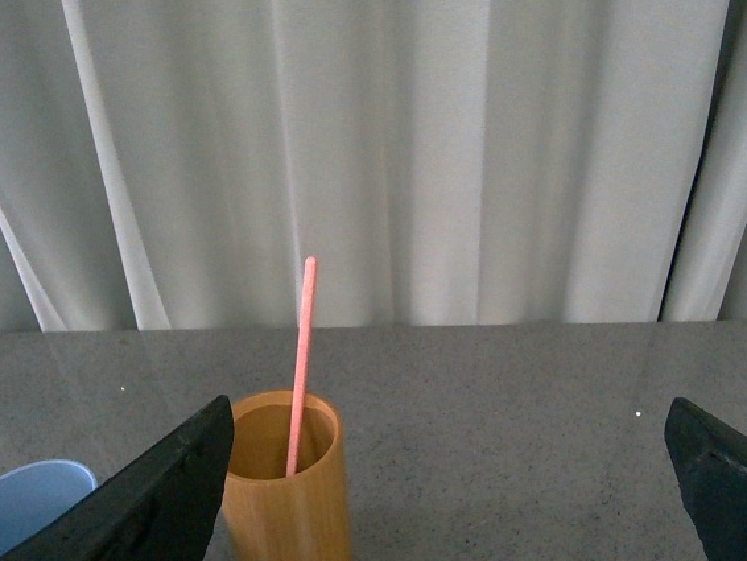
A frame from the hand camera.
Distance from the end of the fingers to the blue cup, please.
A) 7.3 in
B) 13.6 in
B)

